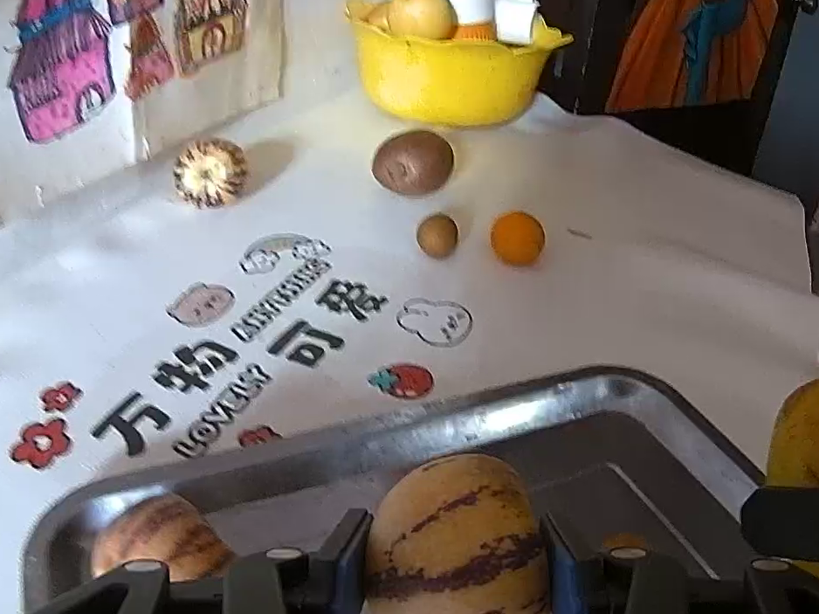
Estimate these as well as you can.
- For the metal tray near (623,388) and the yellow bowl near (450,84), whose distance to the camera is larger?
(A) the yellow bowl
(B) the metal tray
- A
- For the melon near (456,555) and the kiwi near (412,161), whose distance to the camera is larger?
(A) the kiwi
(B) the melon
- A
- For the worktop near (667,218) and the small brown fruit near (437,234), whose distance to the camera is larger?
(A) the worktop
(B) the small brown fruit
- A
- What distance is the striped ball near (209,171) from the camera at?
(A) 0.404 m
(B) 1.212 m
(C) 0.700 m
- A
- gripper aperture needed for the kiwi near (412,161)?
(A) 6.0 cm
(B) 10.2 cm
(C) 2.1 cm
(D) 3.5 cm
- A
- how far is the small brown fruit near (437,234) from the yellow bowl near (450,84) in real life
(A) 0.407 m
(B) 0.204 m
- B
